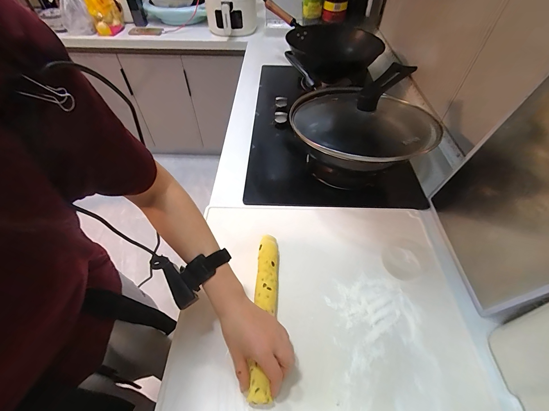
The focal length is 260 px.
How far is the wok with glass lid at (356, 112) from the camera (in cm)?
62.7
